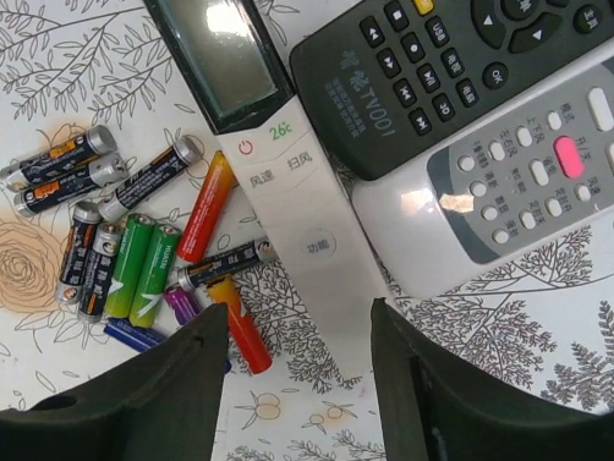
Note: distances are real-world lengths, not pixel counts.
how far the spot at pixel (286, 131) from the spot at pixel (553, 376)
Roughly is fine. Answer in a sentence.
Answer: In the real scene, the spot at pixel (286, 131) and the spot at pixel (553, 376) are separated by 6 in, point to point.
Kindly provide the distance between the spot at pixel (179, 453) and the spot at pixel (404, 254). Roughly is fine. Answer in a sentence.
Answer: The estimated distance from the spot at pixel (404, 254) to the spot at pixel (179, 453) is 4 in.
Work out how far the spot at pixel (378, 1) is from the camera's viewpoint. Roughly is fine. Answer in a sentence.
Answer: The camera is separated from the spot at pixel (378, 1) by 5 in.
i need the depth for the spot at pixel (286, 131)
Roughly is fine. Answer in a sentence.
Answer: Seen from the camera, the spot at pixel (286, 131) lies at a depth of 6 in.
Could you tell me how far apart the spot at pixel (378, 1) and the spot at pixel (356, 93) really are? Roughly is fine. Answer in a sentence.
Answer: As the crow flies, the spot at pixel (378, 1) to the spot at pixel (356, 93) is 1 in.
